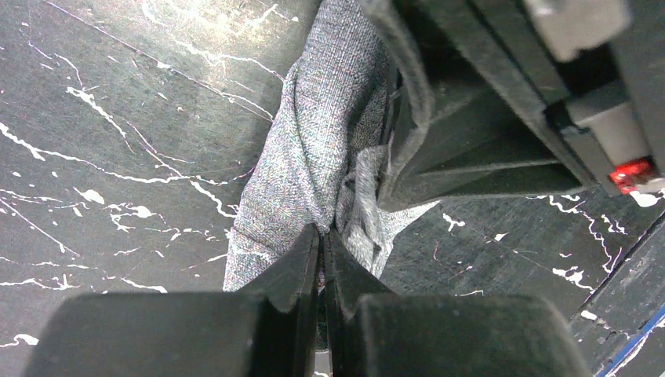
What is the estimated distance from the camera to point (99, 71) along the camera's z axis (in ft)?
0.455

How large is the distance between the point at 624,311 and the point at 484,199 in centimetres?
16.6

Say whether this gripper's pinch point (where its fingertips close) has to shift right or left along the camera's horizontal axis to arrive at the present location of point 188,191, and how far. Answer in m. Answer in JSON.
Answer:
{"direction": "left", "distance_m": 0.064}

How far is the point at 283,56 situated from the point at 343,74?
37 millimetres

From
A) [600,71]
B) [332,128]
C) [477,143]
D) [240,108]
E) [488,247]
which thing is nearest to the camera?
[600,71]

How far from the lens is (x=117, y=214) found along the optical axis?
0.160 metres

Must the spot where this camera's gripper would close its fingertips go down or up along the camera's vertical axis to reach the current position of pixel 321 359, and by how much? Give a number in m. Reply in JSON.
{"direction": "down", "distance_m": 0.088}

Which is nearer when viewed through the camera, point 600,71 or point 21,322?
point 600,71

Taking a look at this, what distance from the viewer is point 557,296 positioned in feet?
0.749

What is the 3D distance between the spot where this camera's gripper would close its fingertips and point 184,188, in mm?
69

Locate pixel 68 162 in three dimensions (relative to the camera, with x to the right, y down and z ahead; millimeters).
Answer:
(-115, -13, 149)

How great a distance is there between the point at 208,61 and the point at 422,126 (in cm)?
10.4

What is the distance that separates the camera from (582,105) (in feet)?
0.223

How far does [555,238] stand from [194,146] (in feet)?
0.712

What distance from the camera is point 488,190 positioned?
125mm

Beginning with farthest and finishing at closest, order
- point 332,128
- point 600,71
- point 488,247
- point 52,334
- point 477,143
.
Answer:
1. point 488,247
2. point 332,128
3. point 477,143
4. point 600,71
5. point 52,334

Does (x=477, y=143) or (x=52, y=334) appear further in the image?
(x=477, y=143)

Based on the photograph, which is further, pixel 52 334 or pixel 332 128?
pixel 332 128

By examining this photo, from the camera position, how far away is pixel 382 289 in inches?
3.16

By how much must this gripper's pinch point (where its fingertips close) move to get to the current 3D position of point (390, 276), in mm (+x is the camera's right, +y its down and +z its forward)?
(40, 32, 50)

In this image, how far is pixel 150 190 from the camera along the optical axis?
0.522 feet

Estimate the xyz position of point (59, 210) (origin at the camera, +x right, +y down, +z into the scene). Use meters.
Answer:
(-0.124, 0.009, 0.156)

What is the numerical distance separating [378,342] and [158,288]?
0.178m

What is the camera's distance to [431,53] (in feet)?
0.229

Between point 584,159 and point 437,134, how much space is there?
0.037 meters

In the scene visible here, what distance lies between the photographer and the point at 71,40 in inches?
5.25

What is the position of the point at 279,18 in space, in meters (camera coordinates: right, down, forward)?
(-0.020, -0.073, 0.143)
